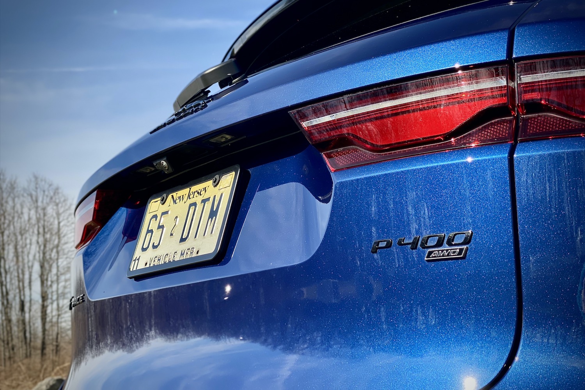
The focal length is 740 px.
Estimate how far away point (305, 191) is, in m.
1.161
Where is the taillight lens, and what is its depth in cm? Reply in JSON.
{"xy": [410, 119], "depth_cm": 103.0}
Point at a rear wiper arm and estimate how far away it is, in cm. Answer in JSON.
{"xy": [206, 82], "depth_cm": 157.0}
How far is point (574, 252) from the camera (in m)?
0.934
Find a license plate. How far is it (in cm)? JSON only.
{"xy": [185, 224], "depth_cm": 130.7}
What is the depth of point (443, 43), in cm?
100.8
